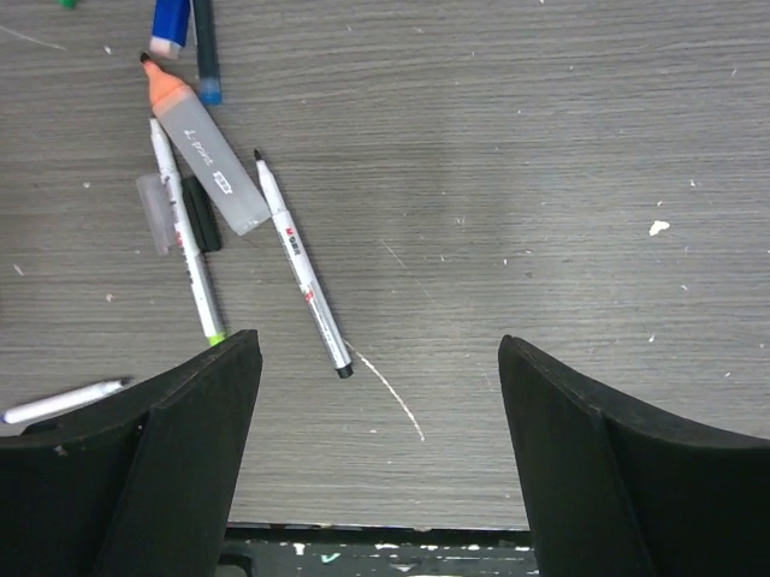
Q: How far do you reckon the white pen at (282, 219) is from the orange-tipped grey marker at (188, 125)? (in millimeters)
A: Going straight from the white pen at (282, 219) to the orange-tipped grey marker at (188, 125) covers 66 mm.
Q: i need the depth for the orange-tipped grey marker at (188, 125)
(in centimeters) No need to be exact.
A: Seen from the camera, the orange-tipped grey marker at (188, 125) lies at a depth of 24 cm.
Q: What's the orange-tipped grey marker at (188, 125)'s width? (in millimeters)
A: For the orange-tipped grey marker at (188, 125), the width is 23 mm.
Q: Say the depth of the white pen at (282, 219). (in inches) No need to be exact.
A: Relative to the camera, the white pen at (282, 219) sits at a depth of 10 in.
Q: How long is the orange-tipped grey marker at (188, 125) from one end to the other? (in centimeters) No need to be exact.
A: The true length of the orange-tipped grey marker at (188, 125), not its pixel size, is 10 cm.
